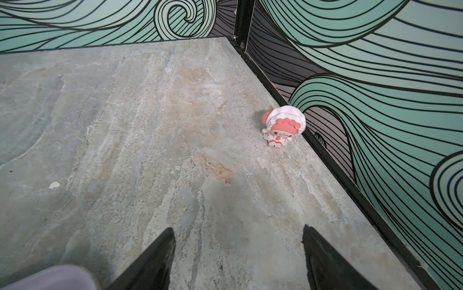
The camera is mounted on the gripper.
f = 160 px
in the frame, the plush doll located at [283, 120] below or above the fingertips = above
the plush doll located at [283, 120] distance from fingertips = 142 millimeters
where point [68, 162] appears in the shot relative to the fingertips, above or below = above
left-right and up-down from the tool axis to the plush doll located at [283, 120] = 59 millimeters to the right, 21 millimeters up
